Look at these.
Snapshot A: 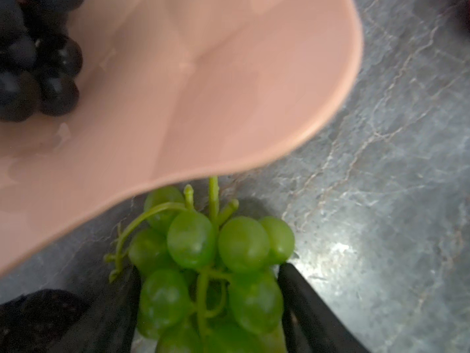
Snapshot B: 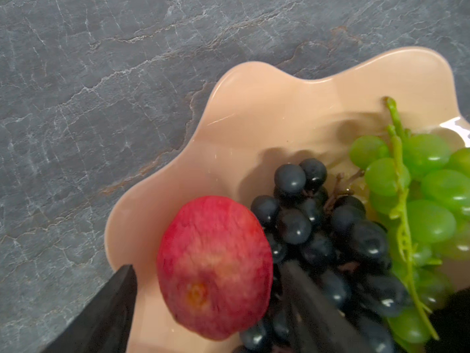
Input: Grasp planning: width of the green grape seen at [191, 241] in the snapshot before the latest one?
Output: Approximately 1.8 cm
